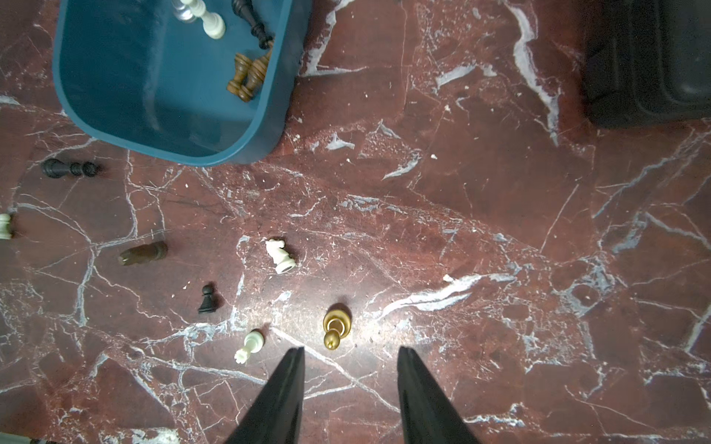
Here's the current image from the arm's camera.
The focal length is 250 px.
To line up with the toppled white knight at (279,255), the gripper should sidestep left.
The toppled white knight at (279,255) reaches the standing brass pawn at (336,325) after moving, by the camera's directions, 52mm right, 56mm down and 7mm back.
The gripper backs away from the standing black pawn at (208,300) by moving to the right.
